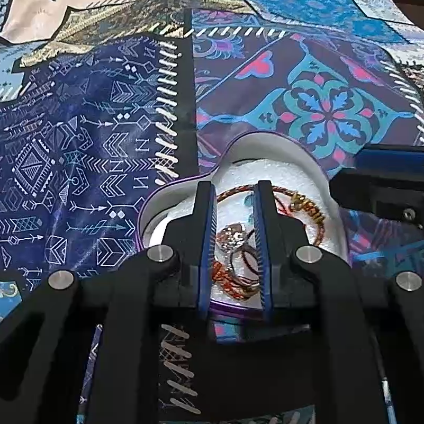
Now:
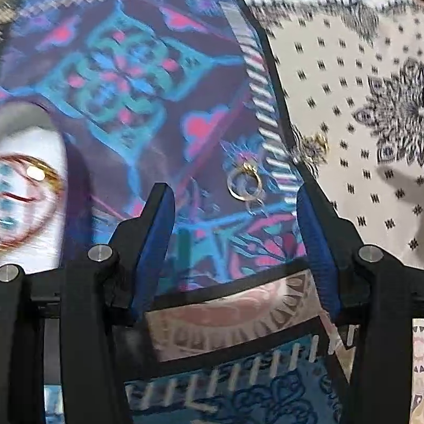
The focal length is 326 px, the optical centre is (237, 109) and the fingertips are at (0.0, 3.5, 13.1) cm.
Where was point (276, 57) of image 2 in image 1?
out of view
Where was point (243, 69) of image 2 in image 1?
[415, 123]
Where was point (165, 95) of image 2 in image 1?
[368, 139]
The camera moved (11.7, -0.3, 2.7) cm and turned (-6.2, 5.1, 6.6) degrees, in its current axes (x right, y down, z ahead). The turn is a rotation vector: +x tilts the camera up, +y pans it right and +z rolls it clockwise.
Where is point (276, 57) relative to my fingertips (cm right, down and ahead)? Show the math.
Match in image 1: out of view, so can't triangulate
Estimated depth ≈ 23.4 cm
Right of the camera = (x - centre x) * depth / focal length = (276 - 237) * 23.4 / 326 = 2.8 cm
Down from the camera = (y - centre y) * depth / focal length = (57 - 109) * 23.4 / 326 = -3.7 cm
Offset = (right, down, depth) - fingertips = (2.8, -3.7, 23.4) - (0.0, 3.5, 13.1) = (2.8, -7.2, 10.3) cm
Would the fingertips close on that exact spot? no
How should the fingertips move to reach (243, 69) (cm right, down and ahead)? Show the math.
Match in image 1: (415, 123)
Lens distortion: too large to triangulate
Estimated depth ≈ 22.0 cm
Right of the camera = (x - centre x) * depth / focal length = (243 - 237) * 22.0 / 326 = 0.4 cm
Down from the camera = (y - centre y) * depth / focal length = (69 - 109) * 22.0 / 326 = -2.7 cm
Offset = (right, down, depth) - fingertips = (0.4, -2.7, 22.0) - (0.0, 3.5, 13.1) = (0.4, -6.2, 8.9) cm
Would the fingertips close on that exact spot? no
